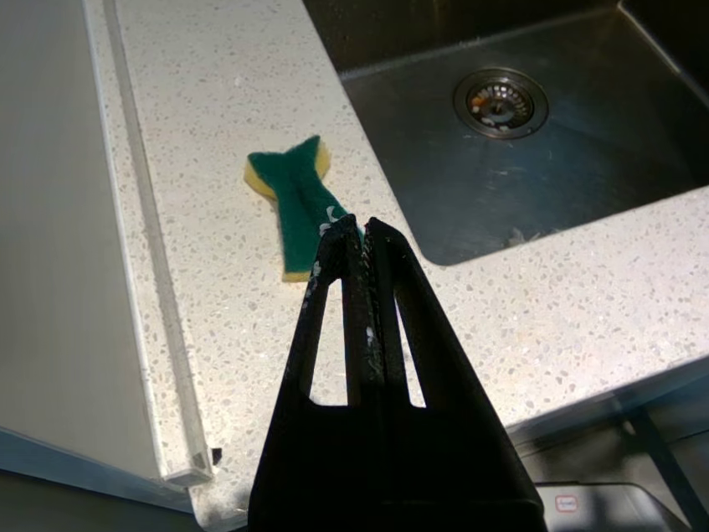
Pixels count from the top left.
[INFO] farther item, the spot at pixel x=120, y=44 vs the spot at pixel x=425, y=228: the spot at pixel x=425, y=228
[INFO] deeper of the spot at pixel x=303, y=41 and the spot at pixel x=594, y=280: the spot at pixel x=303, y=41
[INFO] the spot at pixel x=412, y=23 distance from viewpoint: 0.687 m
